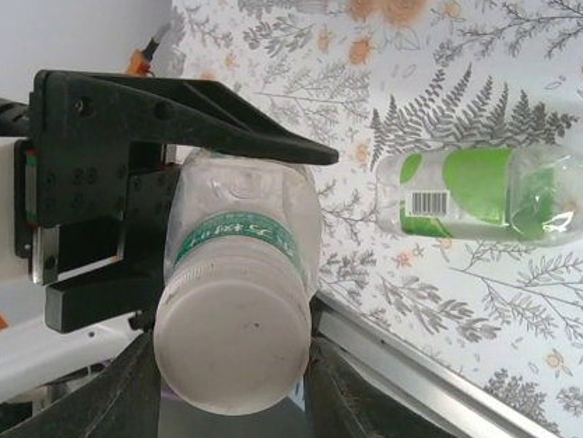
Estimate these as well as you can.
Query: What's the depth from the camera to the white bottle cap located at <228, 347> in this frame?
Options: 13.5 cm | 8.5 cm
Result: 13.5 cm
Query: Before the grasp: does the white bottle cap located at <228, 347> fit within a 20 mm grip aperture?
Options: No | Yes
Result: No
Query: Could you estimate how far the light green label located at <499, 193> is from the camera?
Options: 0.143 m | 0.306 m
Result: 0.306 m
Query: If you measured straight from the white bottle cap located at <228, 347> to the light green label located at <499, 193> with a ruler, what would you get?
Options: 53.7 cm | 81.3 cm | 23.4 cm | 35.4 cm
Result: 23.4 cm
